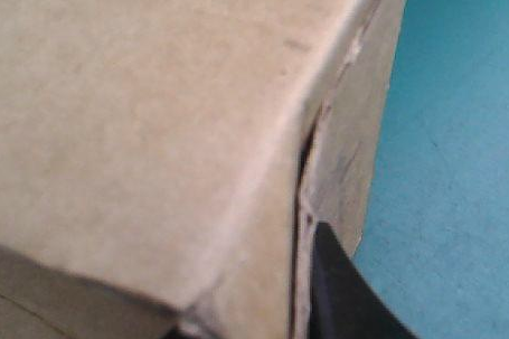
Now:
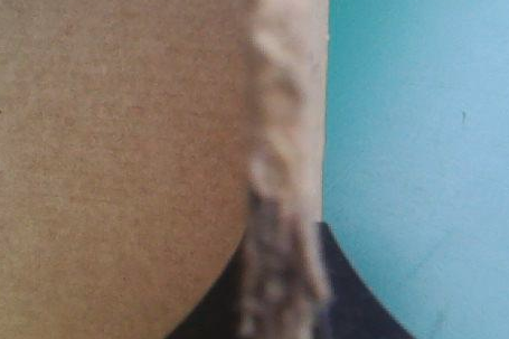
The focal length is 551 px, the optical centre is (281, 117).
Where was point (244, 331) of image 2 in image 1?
on the gripper
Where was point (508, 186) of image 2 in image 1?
out of view
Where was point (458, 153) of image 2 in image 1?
out of view
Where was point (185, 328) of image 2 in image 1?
on the gripper
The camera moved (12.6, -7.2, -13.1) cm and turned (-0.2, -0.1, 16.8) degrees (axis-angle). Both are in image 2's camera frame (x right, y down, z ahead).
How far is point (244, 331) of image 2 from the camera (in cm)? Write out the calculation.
In image 1: it moves with the camera, so can't triangulate
Depth: about 7.8 cm
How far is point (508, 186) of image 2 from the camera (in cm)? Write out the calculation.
In image 1: out of view, so can't triangulate
Depth: about 37.8 cm
